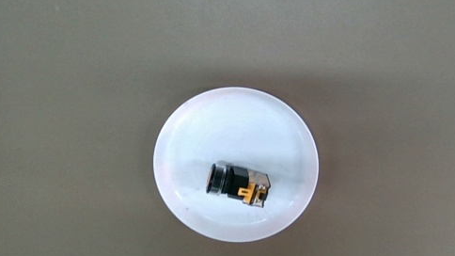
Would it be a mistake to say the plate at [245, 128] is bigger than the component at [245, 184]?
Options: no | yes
no
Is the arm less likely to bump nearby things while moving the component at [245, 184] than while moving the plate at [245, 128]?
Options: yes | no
yes
